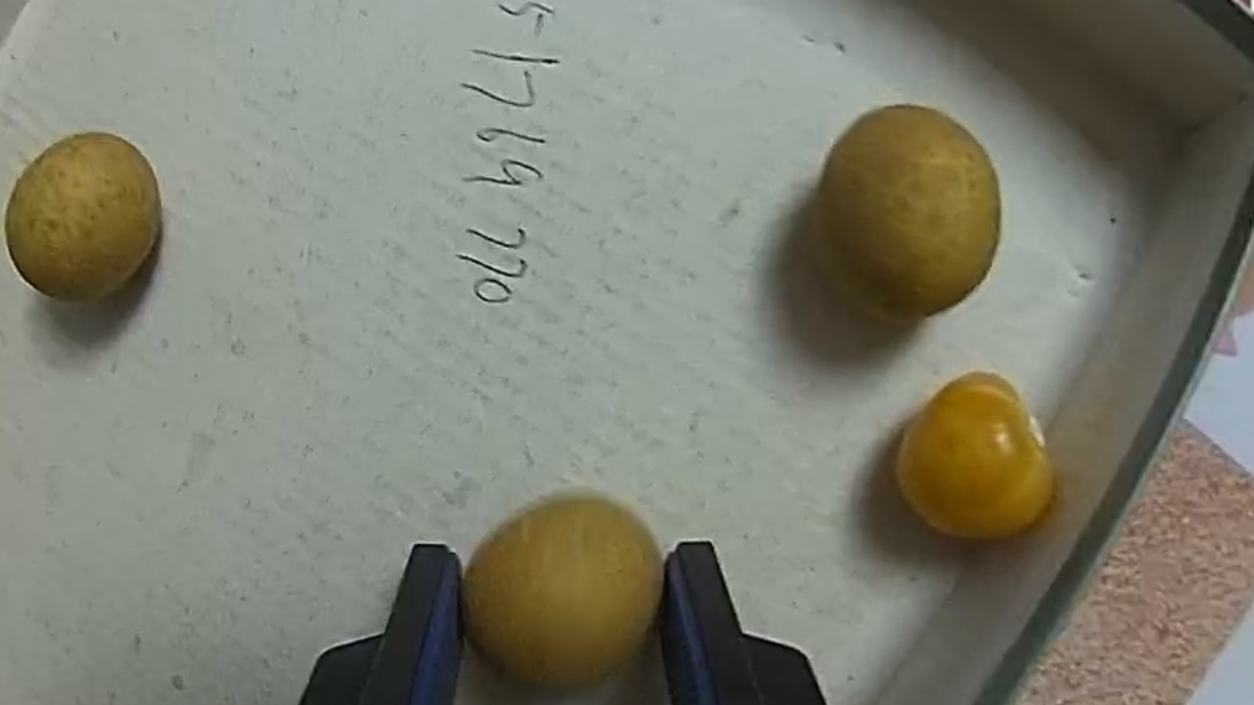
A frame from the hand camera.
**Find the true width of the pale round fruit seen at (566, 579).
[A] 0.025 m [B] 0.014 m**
A

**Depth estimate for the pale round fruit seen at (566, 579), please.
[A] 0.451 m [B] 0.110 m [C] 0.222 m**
B

